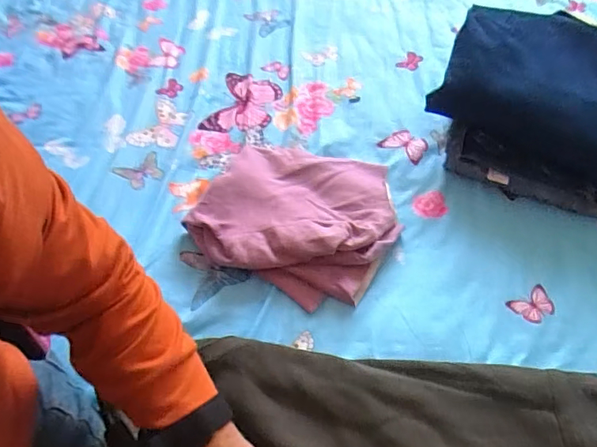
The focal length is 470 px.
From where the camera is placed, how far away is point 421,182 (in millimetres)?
698

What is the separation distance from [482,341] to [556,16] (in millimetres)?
504

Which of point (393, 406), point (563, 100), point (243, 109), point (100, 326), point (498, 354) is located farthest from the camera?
point (243, 109)

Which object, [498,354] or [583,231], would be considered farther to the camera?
[583,231]

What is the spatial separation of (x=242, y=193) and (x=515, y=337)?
1.240 ft

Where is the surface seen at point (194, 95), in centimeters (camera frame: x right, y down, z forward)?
(-18.8, -23.0, 85.0)

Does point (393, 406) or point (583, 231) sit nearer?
point (393, 406)

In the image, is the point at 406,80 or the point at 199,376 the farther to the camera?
the point at 406,80

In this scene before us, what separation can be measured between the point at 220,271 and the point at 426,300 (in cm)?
25.8

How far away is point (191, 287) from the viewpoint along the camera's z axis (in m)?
0.588

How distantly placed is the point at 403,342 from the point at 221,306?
0.217 m

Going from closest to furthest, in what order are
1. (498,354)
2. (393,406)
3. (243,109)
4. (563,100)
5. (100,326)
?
1. (100,326)
2. (393,406)
3. (498,354)
4. (563,100)
5. (243,109)

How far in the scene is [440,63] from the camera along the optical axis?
88.5cm

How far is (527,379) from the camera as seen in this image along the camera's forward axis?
1.590 ft

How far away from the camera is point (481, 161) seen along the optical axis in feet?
2.196

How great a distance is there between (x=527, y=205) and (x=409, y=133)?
8.29 inches

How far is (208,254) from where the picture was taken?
0.601m

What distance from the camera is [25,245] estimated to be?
263mm

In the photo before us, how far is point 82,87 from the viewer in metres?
0.885

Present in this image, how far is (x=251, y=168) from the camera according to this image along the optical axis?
673mm

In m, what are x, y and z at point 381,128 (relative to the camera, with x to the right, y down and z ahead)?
(0.135, -0.155, 0.768)

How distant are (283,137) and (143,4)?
574mm

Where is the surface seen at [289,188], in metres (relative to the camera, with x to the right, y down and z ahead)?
(-0.012, -0.049, 0.660)
